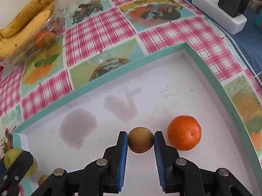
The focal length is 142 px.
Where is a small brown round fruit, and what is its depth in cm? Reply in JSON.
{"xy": [141, 142], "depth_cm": 11.9}
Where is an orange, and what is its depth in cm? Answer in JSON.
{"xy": [184, 133], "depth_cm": 12.3}
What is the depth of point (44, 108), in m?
0.154
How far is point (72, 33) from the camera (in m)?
0.235
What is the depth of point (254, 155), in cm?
10.5
